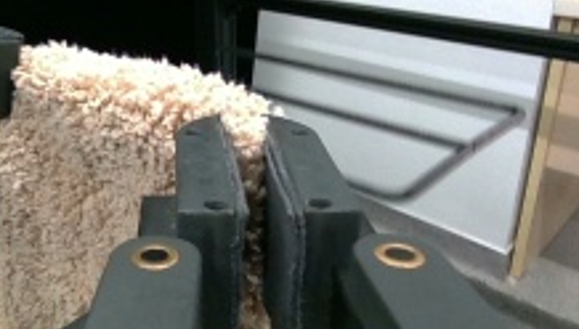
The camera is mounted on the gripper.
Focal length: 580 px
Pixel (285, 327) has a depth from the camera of 88 millimetres.
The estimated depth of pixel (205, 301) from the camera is 80 millimetres.
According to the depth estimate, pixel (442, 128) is 1547 millimetres from the camera.
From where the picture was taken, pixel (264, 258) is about 100 millimetres away.
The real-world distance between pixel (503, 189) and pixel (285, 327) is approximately 1512 millimetres.
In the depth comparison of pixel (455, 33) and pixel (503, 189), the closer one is pixel (455, 33).
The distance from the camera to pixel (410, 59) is 1532 millimetres.
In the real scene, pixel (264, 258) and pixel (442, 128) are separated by 1500 millimetres, point to point.
